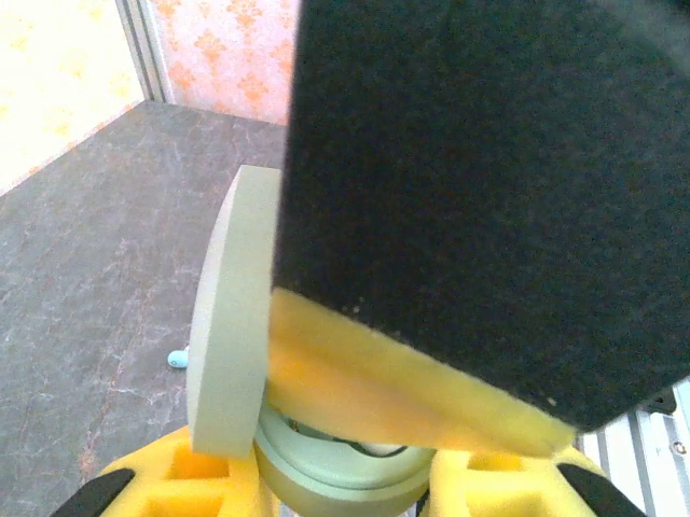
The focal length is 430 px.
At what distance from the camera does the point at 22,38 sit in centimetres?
56.0

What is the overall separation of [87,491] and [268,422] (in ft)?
0.09

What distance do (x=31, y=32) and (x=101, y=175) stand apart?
0.20 metres

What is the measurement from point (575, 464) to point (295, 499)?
0.05 metres

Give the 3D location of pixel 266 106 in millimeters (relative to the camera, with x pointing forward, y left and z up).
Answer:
(762, 131, 277)

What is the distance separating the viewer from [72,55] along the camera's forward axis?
0.63 metres

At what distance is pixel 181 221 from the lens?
53.9 cm

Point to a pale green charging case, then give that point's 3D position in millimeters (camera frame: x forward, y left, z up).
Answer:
(335,466), at (73, 1, -36)

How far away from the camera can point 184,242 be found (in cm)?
51.2

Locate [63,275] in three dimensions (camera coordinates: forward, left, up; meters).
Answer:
(0.467, 0.308, -0.017)

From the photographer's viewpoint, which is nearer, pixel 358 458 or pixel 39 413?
pixel 358 458

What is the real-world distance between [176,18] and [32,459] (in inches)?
26.51

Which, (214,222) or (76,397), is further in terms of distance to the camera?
(214,222)

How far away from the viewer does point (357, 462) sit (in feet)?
0.24

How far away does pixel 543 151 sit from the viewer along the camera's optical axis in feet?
0.10

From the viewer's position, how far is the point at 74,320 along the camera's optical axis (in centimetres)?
42.6

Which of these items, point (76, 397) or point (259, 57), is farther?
point (259, 57)

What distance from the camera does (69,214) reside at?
53.9cm
